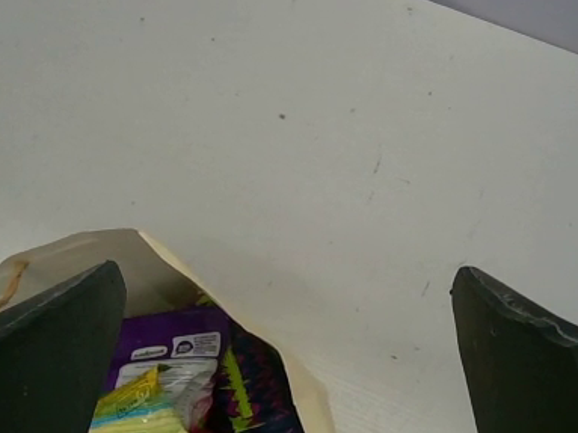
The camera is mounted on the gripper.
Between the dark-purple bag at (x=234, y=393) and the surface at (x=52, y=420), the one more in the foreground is the surface at (x=52, y=420).
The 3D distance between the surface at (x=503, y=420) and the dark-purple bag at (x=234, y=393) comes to 27.0 cm.
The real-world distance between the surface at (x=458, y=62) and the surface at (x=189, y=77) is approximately 29.4 cm.
